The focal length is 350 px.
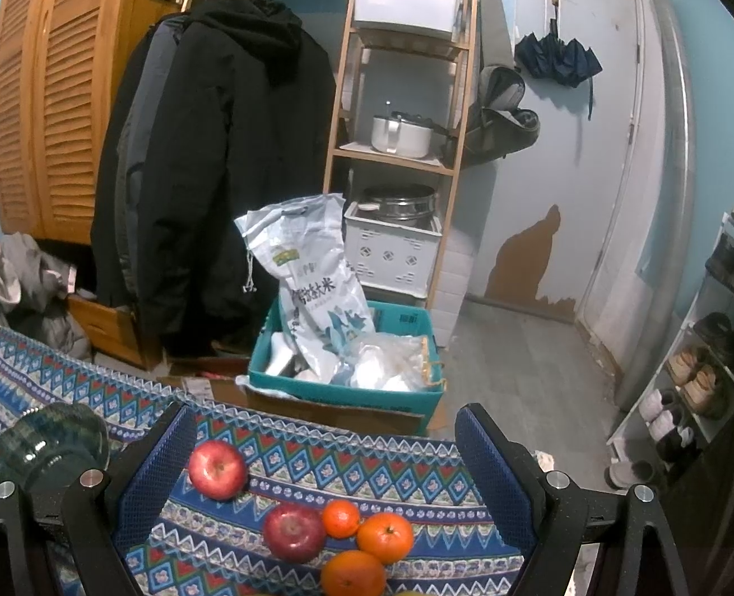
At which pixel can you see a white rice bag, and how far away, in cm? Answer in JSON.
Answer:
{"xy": [311, 283], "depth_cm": 65.6}

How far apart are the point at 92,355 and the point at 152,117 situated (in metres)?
0.86

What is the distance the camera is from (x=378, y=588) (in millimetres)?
249

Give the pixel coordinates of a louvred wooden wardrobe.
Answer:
(45, 98)

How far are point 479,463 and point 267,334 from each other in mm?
622

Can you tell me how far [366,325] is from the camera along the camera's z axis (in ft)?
2.36

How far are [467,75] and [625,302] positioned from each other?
1316 mm

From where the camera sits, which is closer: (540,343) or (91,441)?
(91,441)

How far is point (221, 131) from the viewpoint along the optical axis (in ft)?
1.81

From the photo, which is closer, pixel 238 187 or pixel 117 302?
pixel 238 187

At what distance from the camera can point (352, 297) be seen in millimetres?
727

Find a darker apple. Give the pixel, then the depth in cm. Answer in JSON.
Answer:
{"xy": [293, 532], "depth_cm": 28.3}

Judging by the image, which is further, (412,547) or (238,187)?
(238,187)

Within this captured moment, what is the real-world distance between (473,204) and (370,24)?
632 millimetres

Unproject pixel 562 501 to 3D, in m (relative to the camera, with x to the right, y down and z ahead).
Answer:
(0.049, 0.048, 0.063)

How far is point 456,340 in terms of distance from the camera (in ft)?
4.52

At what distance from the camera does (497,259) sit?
158.6cm

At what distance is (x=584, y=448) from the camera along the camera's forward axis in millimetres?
930

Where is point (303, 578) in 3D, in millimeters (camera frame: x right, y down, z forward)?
(-59, 305, 279)

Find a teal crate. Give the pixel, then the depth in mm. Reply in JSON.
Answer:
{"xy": [342, 389], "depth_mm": 566}

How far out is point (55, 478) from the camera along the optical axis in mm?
267
